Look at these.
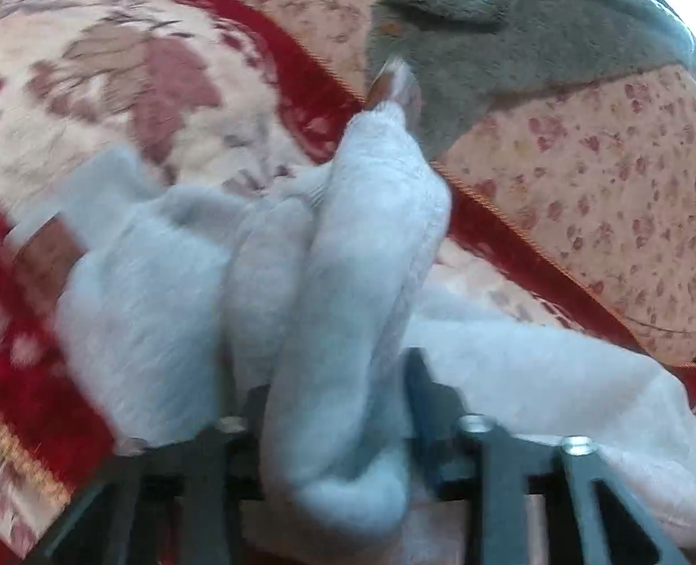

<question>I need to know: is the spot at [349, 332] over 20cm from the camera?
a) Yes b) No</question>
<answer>b)</answer>
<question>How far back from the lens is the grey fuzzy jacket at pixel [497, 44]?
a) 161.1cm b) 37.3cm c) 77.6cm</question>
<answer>b)</answer>
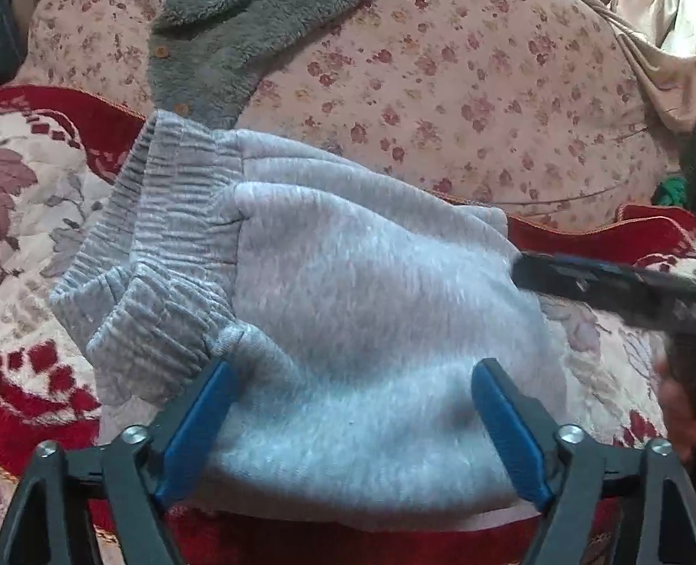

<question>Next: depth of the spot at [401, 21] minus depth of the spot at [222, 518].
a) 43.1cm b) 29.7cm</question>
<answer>b)</answer>
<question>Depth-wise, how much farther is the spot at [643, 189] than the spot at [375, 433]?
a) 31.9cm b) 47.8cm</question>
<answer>b)</answer>
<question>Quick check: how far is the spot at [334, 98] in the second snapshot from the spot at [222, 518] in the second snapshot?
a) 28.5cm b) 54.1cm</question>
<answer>b)</answer>
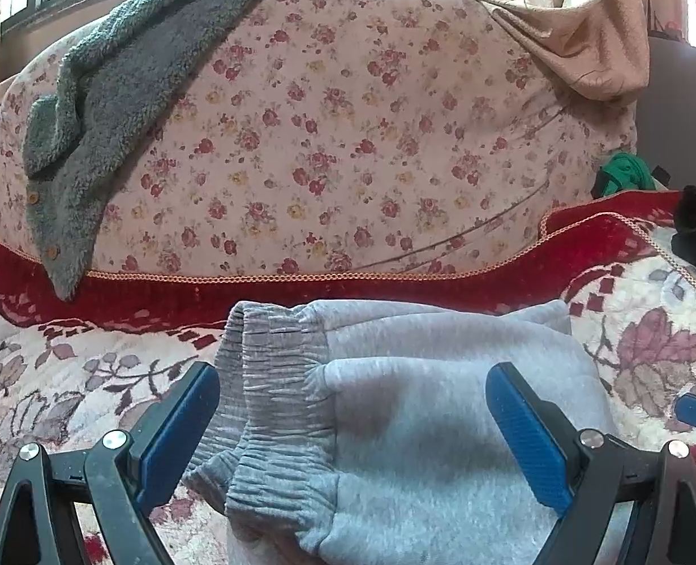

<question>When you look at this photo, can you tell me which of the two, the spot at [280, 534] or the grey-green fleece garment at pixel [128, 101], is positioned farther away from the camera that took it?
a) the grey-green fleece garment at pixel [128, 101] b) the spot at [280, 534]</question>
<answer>a)</answer>
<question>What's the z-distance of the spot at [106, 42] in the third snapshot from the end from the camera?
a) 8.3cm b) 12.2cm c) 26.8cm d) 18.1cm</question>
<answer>d)</answer>
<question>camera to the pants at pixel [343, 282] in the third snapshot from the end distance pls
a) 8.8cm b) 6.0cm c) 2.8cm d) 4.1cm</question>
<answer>a)</answer>
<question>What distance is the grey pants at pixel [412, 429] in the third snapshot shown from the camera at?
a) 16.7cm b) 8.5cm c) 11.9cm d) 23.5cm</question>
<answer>a)</answer>
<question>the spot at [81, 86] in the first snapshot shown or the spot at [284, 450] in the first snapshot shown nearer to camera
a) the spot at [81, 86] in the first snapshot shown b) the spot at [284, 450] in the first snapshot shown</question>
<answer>b)</answer>
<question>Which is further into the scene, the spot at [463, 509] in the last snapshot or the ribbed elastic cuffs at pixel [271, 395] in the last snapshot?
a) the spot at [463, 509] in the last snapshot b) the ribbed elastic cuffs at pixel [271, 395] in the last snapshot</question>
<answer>b)</answer>
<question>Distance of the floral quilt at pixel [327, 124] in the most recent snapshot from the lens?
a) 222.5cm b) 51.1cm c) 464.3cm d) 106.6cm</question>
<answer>b)</answer>
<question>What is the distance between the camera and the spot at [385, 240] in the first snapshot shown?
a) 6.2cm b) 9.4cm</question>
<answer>b)</answer>
